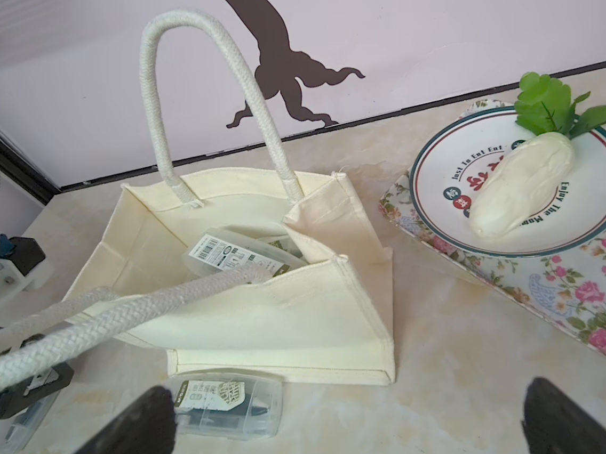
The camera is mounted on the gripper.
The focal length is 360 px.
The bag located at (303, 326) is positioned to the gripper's left.
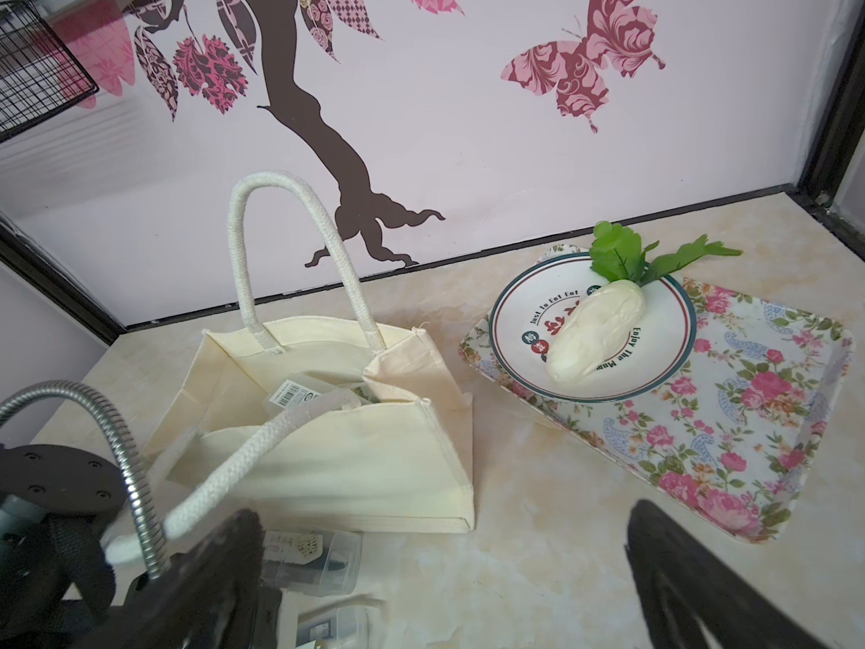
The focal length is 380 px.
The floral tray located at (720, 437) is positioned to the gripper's right.
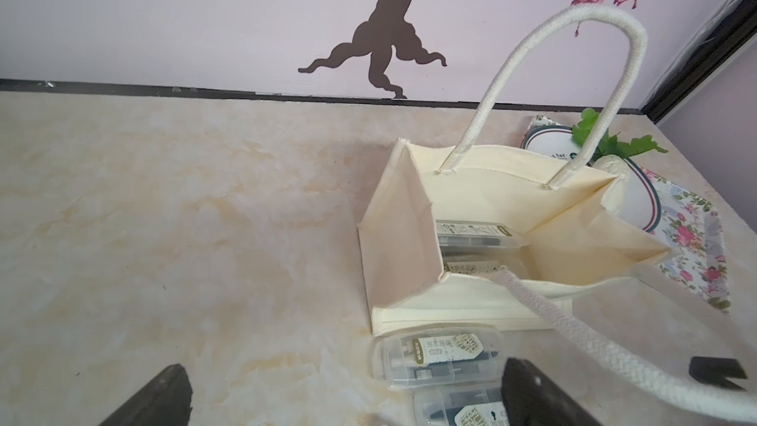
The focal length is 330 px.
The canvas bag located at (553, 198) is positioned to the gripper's right.
